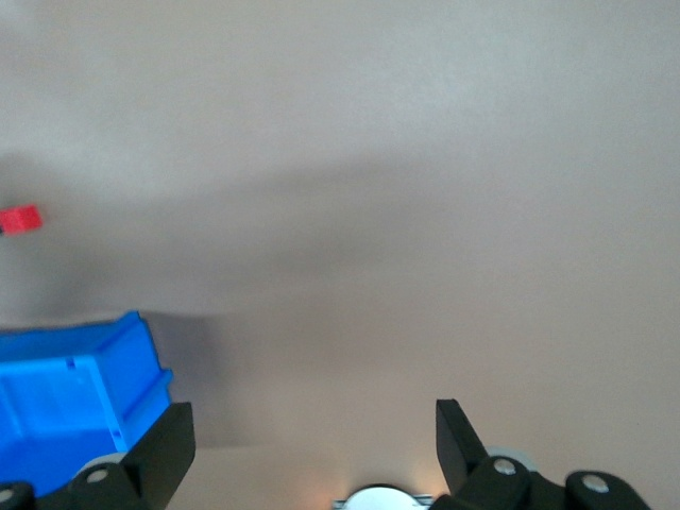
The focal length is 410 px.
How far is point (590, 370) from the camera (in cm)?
63.4
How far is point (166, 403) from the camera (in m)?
0.71
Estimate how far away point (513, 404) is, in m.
0.67
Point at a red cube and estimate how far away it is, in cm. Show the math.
Location: (20, 221)
Endpoints: (18, 206), (22, 233)
Apparent span = √((22 - 18)² + (233 - 206)²) = 27 px
Real span ≈ 4.2 cm
Distance = focal length · real span / apparent span = 410 · 4.2 / 27 = 63.8 cm
